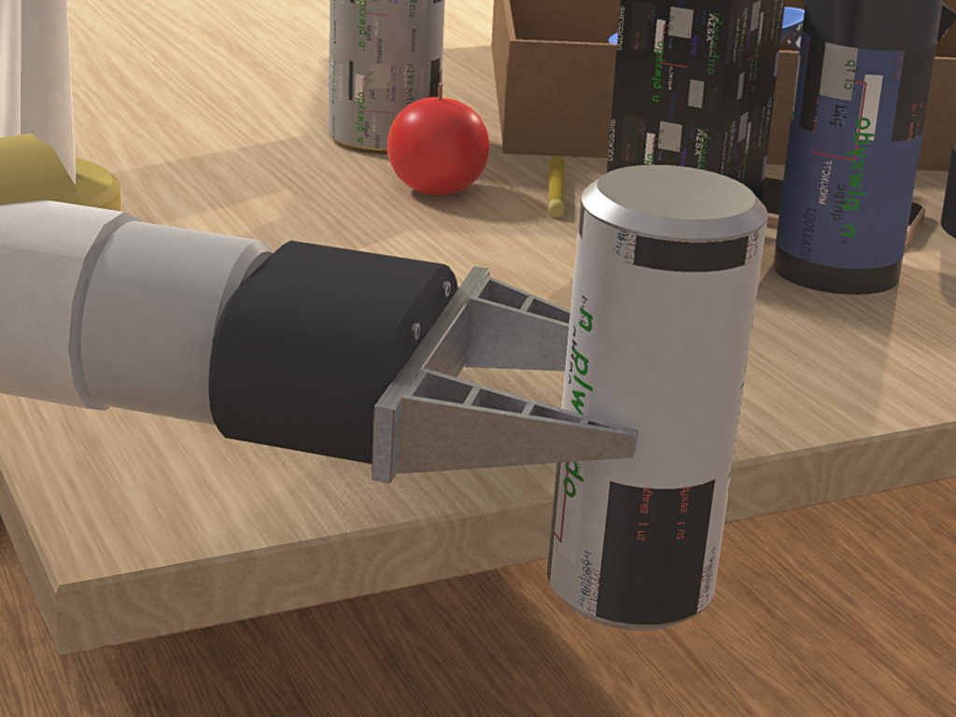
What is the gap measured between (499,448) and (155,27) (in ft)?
3.278

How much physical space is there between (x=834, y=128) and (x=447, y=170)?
0.779 feet

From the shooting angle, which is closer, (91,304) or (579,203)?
(91,304)

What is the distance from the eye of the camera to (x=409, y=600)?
1.927 m

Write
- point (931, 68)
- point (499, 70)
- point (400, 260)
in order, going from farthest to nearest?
point (499, 70) → point (931, 68) → point (400, 260)

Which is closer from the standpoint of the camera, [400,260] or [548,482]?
[400,260]

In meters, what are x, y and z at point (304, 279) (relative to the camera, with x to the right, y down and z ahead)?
(-0.053, -0.024, 0.522)

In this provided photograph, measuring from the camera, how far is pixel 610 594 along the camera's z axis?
517 millimetres

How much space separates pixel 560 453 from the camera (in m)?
0.491

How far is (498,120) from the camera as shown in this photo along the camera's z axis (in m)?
1.200

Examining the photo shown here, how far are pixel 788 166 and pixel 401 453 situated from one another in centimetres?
49.3

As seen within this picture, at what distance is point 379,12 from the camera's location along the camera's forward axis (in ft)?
3.525

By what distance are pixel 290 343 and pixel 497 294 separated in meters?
0.091

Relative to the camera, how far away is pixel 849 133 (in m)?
0.889

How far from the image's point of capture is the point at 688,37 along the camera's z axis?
0.885m

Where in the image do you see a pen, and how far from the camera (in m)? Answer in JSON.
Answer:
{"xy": [556, 188], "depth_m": 1.037}

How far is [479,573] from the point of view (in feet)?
6.521

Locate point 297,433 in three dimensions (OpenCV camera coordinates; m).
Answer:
(-0.053, 0.022, 0.506)
